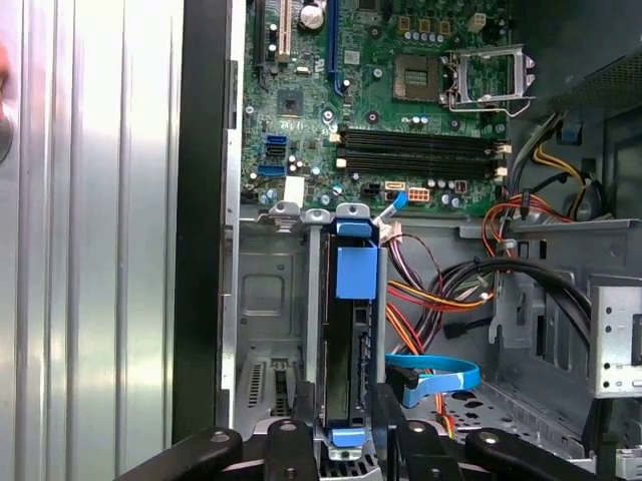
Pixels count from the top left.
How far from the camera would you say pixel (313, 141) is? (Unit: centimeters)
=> ~33.5 centimeters
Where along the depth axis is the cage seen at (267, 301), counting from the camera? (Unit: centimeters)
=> ~34.8 centimeters
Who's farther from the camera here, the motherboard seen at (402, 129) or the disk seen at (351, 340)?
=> the motherboard
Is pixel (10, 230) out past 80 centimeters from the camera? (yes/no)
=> no
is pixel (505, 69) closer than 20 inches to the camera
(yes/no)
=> yes
